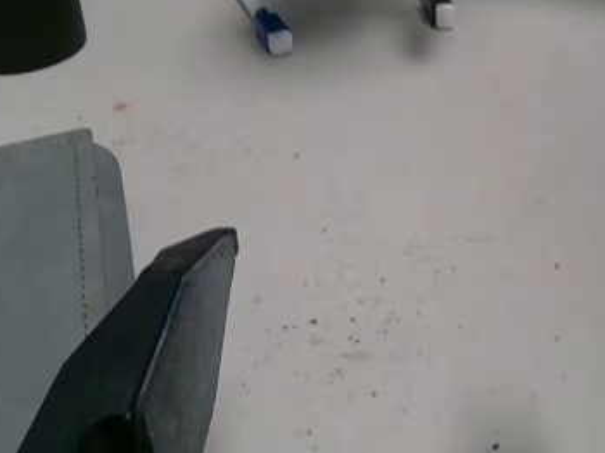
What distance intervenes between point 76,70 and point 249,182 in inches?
5.25

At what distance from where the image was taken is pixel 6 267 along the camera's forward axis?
186 mm

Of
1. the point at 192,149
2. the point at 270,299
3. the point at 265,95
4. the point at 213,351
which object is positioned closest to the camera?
the point at 213,351

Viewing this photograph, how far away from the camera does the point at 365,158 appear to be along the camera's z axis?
25.9 centimetres

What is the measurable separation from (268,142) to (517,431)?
0.496 feet

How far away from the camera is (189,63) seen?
1.086 ft

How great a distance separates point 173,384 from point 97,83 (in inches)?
10.19

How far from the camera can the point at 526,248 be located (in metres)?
0.213

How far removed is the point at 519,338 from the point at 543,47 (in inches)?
7.31

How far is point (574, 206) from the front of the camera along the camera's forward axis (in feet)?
0.742

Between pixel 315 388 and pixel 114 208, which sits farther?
pixel 114 208

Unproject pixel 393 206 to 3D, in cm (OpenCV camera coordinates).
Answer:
(3.2, -0.7, 23.6)

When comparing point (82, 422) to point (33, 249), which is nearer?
point (82, 422)

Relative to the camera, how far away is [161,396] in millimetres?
85

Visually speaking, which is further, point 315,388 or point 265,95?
point 265,95

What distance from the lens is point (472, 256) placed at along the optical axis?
21.3 cm

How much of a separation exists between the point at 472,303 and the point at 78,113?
0.194 metres

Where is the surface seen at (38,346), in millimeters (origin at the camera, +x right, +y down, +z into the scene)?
(-60, 27, 164)

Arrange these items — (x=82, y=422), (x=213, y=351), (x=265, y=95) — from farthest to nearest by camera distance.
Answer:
1. (x=265, y=95)
2. (x=213, y=351)
3. (x=82, y=422)

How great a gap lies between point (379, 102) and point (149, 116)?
9.9 cm

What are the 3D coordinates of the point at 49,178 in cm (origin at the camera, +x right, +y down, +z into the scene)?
(-7.7, -1.5, 21.4)

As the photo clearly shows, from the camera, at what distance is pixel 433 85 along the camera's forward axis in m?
0.297

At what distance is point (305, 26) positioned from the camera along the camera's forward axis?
1.161 ft
